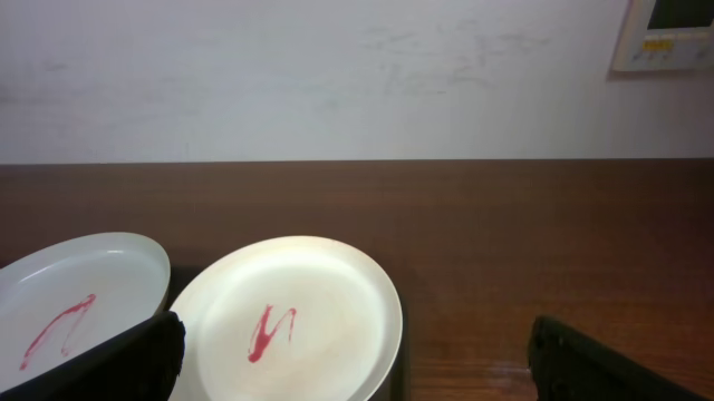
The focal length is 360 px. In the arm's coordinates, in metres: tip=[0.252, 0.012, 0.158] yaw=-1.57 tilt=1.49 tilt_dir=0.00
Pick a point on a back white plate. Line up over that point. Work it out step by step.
Back white plate: at (292, 318)
Spot straight below the gripper: below the image
Error right in the image ≈ -0.061 m
Error up in the image ≈ 0.159 m
Image right, in the arm's axes = (cos(yaw), sin(yaw)) = (cos(-1.57), sin(-1.57)) = (0.001, -1.000)
Image up, in the arm's axes = (-sin(yaw), cos(yaw)) = (1.000, 0.001)
Move = error right × image right + error up × image up = -0.061 × (0.001, -1.000) + 0.159 × (1.000, 0.001) = (0.159, 0.061) m
Goal = tip + move = (0.252, 0.012) + (0.159, 0.061) = (0.411, 0.073) m
Distance to move = √(0.159² + 0.061²) = 0.170 m
Lined up already (within 0.02 m)? 0.170 ≥ 0.02, so no
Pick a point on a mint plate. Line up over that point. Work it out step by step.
Mint plate: at (70, 301)
Spot straight below the gripper: below the image
Error right in the image ≈ -0.276 m
Error up in the image ≈ 0.183 m
Image right, in the arm's axes = (cos(yaw), sin(yaw)) = (cos(-1.57), sin(-1.57)) = (0.001, -1.000)
Image up, in the arm's axes = (-sin(yaw), cos(yaw)) = (1.000, 0.001)
Move = error right × image right + error up × image up = -0.276 × (0.001, -1.000) + 0.183 × (1.000, 0.001) = (0.183, 0.276) m
Goal = tip + move = (0.252, 0.012) + (0.183, 0.276) = (0.435, 0.288) m
Distance to move = √(0.183² + 0.276²) = 0.331 m
Lined up already (within 0.02 m)? 0.331 ≥ 0.02, so no
